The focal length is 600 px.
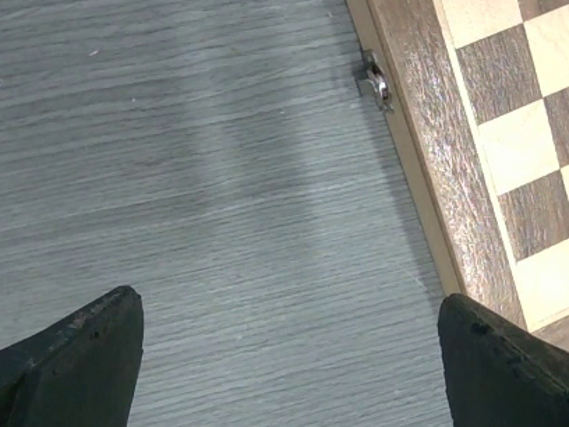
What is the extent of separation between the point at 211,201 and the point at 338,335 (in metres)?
0.08

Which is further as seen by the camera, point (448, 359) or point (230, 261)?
point (230, 261)

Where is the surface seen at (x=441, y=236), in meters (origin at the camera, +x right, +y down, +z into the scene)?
(0.065, 0.010, 0.248)

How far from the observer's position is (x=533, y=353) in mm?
99

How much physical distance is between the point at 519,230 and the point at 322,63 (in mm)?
107

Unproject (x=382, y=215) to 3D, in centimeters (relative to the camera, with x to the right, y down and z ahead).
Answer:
(4.3, 0.1, 26.2)

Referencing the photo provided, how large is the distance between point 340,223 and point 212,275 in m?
0.06

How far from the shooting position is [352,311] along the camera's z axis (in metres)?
0.27

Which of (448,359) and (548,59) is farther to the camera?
(548,59)

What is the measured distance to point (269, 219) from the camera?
0.829 feet

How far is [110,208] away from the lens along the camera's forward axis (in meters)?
0.24

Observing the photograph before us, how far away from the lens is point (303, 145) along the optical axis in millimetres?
250

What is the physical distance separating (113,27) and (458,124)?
13.6 cm

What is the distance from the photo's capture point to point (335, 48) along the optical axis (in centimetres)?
24.5

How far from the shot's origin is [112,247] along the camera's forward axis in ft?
0.80

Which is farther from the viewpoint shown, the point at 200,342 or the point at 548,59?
the point at 200,342

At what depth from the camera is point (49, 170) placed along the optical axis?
0.23 metres

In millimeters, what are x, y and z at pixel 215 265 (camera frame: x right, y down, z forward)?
(-29, 22, 252)

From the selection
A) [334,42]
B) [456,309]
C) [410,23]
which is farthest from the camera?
[334,42]

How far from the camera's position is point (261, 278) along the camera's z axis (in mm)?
257

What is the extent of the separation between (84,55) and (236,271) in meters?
0.10

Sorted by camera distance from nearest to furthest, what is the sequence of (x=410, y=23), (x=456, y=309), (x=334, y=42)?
(x=456, y=309) < (x=410, y=23) < (x=334, y=42)

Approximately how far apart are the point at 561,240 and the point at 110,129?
19.0 centimetres
